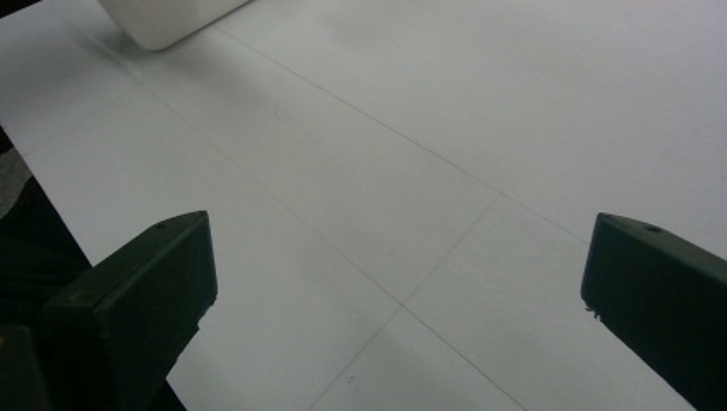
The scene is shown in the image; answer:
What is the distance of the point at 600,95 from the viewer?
0.860 ft

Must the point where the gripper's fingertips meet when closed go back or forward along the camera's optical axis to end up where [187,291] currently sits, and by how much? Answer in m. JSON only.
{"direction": "back", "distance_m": 0.035}

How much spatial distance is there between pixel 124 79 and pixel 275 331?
288mm

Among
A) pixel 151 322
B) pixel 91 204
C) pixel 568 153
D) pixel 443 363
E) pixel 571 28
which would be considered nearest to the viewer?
pixel 151 322

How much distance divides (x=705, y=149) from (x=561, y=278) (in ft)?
0.435

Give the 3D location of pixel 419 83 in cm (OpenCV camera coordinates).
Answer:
(4.4, -9.5, 29.0)

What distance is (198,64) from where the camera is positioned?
0.338 m

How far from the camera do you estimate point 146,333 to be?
2.53 inches

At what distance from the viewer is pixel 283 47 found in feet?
1.104

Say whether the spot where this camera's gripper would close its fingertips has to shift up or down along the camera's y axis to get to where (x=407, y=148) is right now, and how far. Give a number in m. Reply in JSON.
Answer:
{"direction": "up", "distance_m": 0.046}

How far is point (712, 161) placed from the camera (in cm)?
22.3

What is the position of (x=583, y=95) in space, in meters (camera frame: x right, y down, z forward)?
(0.158, -0.079, 0.264)

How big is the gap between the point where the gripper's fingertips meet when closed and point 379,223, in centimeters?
11.4

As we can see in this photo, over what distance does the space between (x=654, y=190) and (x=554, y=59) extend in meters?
0.129

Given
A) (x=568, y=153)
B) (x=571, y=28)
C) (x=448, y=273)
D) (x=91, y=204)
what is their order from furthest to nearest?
(x=571, y=28)
(x=91, y=204)
(x=568, y=153)
(x=448, y=273)

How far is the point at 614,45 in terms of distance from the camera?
28.8 centimetres

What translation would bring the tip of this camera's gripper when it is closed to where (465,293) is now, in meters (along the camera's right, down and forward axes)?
(0.045, 0.040, 0.084)

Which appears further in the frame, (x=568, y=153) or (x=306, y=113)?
(x=306, y=113)

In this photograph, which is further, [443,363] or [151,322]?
[443,363]

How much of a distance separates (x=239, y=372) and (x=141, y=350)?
0.141m

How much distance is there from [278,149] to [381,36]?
5.76 inches

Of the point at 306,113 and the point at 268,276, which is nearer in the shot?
the point at 268,276

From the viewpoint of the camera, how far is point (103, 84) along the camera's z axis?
0.338 metres

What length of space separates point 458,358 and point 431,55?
9.24 inches

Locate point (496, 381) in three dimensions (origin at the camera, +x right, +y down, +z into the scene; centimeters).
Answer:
(6.2, 8.2, 17.3)

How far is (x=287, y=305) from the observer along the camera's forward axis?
204 mm

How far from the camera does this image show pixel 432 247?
0.213 metres
